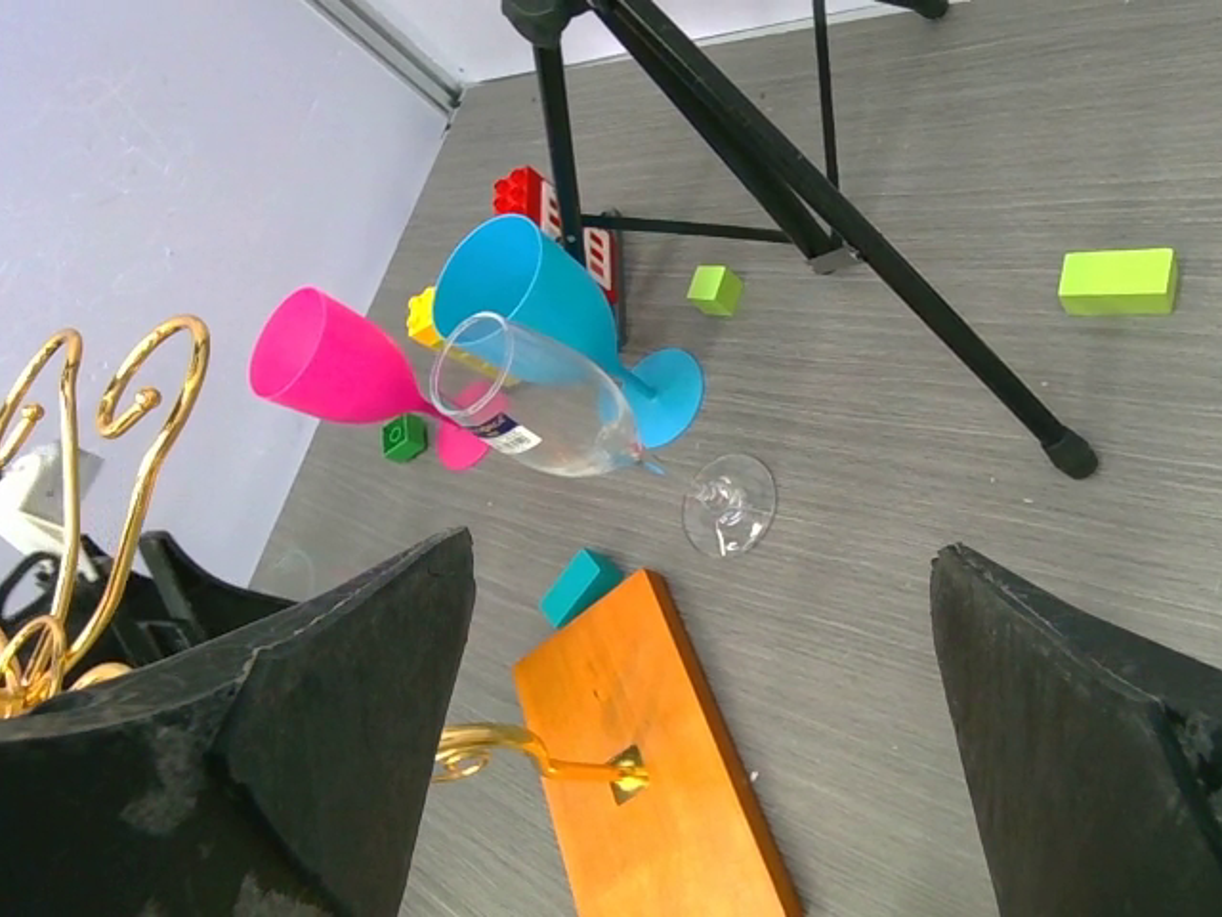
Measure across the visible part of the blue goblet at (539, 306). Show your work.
Real size ≈ 18.2 cm
Edges: (451, 257), (702, 396)
Apparent size = √((702 - 451)² + (396 - 257)²) = 287 px
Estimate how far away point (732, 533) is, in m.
0.507
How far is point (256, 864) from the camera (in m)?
0.081
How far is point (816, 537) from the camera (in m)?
0.477
